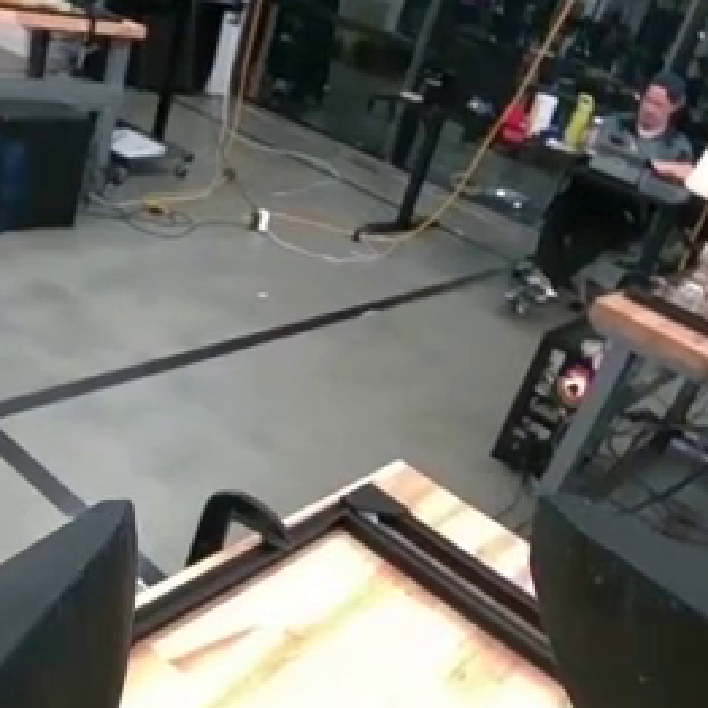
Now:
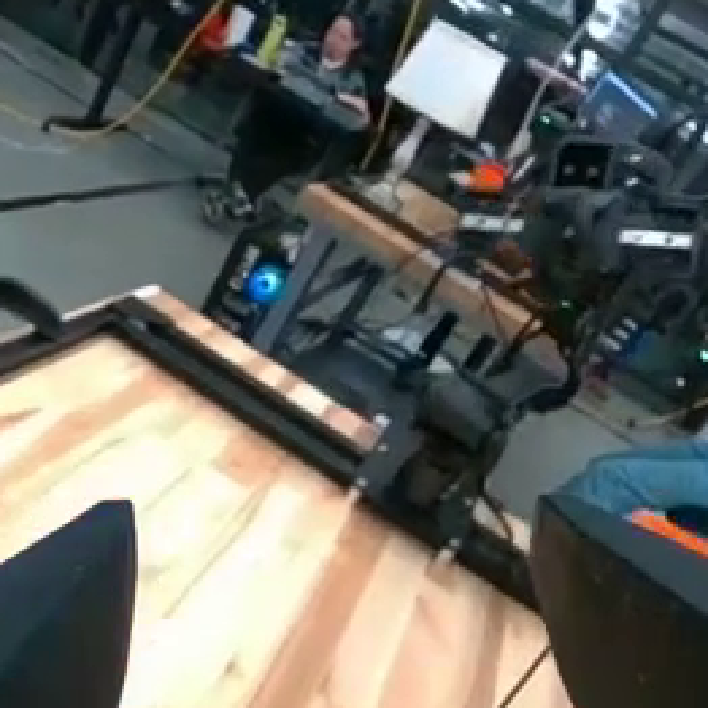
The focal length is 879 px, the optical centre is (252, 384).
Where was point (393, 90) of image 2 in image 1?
[694, 184]
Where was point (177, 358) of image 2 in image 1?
[407, 552]
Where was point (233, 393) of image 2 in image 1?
[463, 588]
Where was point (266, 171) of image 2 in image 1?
[582, 250]
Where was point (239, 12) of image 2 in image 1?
[541, 98]
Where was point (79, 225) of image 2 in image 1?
[387, 333]
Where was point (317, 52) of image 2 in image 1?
[632, 123]
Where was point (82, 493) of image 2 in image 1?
out of view
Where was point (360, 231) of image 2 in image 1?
[661, 342]
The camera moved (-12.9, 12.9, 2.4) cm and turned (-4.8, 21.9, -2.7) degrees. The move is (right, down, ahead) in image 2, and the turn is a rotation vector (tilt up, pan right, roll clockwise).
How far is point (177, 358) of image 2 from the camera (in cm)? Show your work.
In image 1: (407, 552)
Lens distortion: small
Without the rotation = (407, 552) rotated by (4.8, -21.9, 2.7) degrees = (60, 476)
Disparity in y = 476 - 358 = 118 px
Pixels from centre = 476 - 384 = 92 px
Depth = (focal length * move down - pixels from centre * move ahead) / disparity = (879 * 12.9 - 92 * 2.4) / 118 = (11339.1 - 220.8) / 118 = 11118.3 / 118 = 94.2 cm
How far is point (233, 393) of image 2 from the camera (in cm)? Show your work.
In image 1: (463, 588)
Lens distortion: small
Without the rotation = (463, 588) rotated by (4.8, -21.9, 2.7) degrees = (114, 510)
Disparity in x = 114 - 233 = -119 px
Pixels from centre = 114 - 252 = -138 px
Depth = (focal length * move right - pixels from centre * move ahead) / disparity = (879 * (-12.9) - (-138) * 2.4) / (-119) = (-11339.1 - (-331.2)) / (-119) = -11007.9 / (-119) = 92.5 cm
